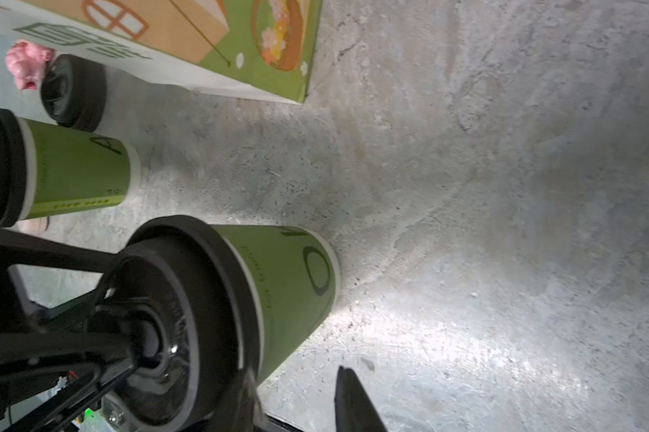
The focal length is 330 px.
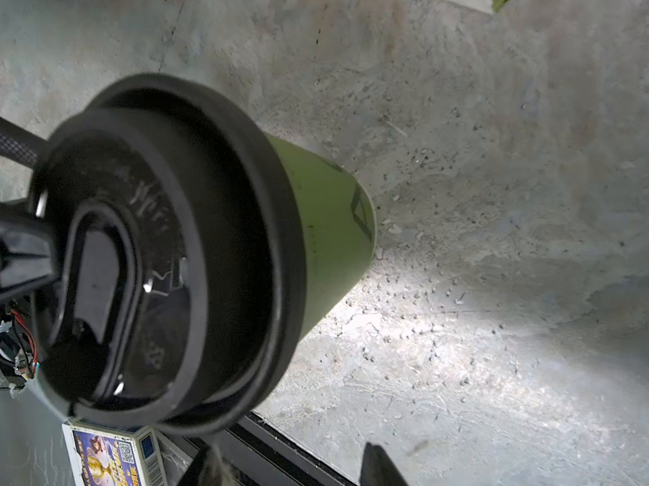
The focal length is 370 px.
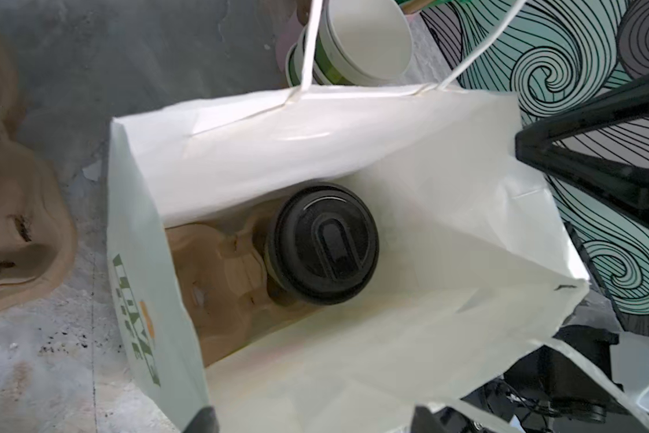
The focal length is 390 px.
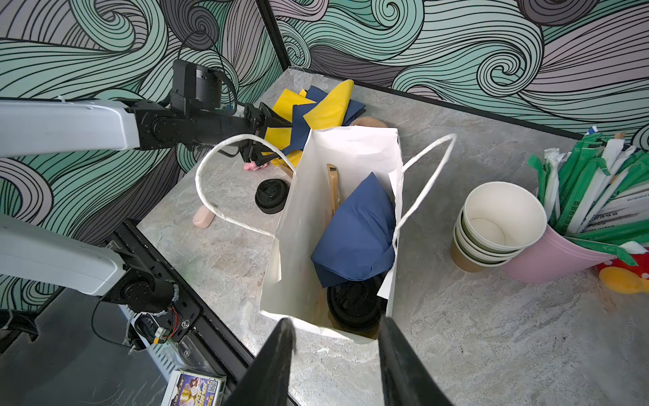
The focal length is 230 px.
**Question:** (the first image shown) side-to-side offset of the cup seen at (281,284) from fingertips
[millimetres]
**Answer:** 3 mm to the left.

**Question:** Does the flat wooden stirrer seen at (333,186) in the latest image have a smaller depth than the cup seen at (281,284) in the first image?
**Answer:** No.

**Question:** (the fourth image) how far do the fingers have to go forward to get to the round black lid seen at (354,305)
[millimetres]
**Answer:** 147 mm.

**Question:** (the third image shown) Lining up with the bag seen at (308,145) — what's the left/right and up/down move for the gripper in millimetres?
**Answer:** 1 mm to the left, 12 mm up.

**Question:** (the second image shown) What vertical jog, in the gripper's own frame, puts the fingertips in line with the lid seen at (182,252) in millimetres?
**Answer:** 56 mm up.

